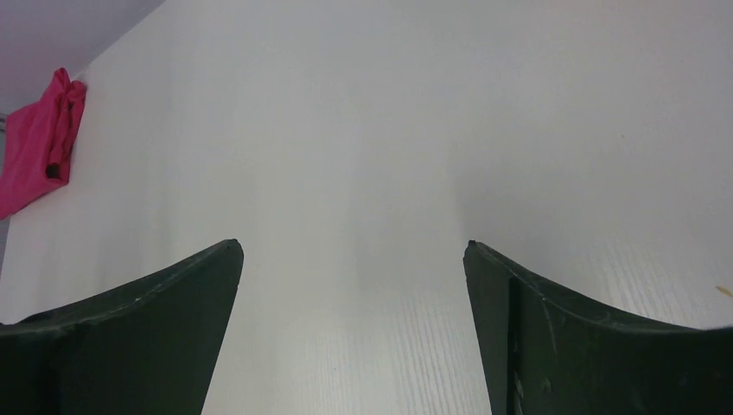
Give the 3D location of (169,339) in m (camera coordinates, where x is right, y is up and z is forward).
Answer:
(-0.051, -0.035, 0.097)

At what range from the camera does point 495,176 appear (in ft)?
0.84

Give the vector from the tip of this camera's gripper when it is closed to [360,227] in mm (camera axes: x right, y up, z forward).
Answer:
(4, 0, 153)

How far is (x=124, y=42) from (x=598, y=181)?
2.308 ft

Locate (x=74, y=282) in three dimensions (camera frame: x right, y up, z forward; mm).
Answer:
(-399, -107, 508)

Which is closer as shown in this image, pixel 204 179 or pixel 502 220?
pixel 502 220

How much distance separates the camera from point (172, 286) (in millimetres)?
98

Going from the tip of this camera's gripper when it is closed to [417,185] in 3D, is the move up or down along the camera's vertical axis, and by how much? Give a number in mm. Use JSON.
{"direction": "up", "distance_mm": 33}

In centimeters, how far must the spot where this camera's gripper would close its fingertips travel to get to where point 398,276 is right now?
13.6

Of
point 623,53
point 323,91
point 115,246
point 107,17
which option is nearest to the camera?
point 623,53

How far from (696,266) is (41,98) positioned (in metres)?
0.91

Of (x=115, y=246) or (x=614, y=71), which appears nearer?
(x=614, y=71)

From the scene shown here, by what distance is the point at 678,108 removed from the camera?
21.4cm

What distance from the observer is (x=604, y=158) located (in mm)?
227

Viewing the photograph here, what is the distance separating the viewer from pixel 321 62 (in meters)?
0.37

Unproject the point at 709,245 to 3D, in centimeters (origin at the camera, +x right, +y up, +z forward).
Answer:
(18.4, -2.2, 19.5)

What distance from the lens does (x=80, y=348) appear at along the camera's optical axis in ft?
0.22

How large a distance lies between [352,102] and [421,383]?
0.23 m

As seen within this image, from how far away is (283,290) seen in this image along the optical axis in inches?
12.87

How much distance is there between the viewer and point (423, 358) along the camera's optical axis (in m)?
0.26

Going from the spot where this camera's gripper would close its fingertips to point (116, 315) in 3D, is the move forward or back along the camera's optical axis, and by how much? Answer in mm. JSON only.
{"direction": "back", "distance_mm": 73}

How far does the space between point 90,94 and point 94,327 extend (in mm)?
722

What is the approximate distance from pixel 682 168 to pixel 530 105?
0.09 metres

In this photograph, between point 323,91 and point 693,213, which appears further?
point 323,91

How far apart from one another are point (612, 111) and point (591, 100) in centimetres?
1.5

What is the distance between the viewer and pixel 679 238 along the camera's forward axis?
20.1cm

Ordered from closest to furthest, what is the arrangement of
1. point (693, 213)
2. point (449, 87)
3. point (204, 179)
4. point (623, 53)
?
point (693, 213) → point (623, 53) → point (449, 87) → point (204, 179)
